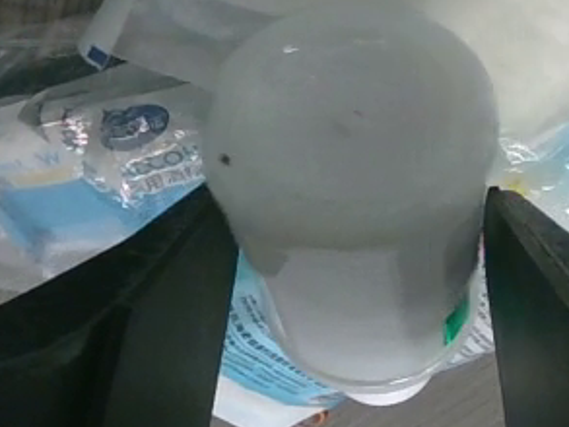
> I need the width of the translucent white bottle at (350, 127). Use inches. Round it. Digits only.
2
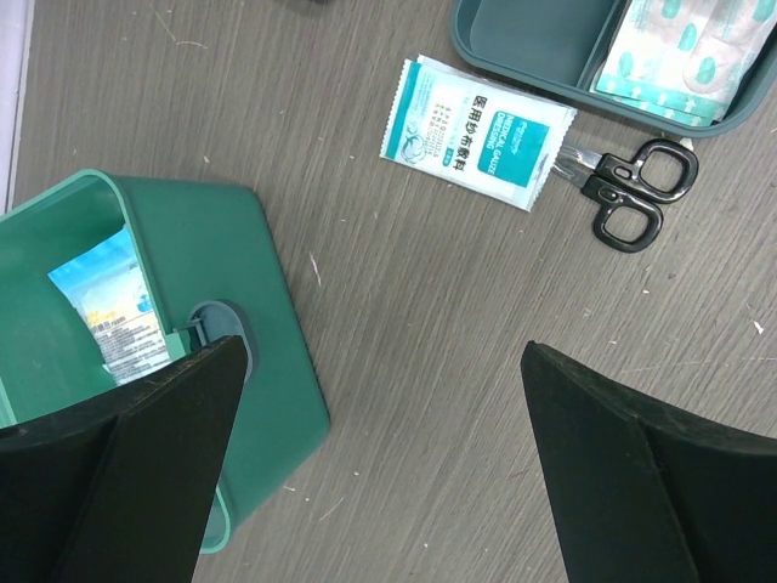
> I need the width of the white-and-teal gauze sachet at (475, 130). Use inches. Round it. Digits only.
2
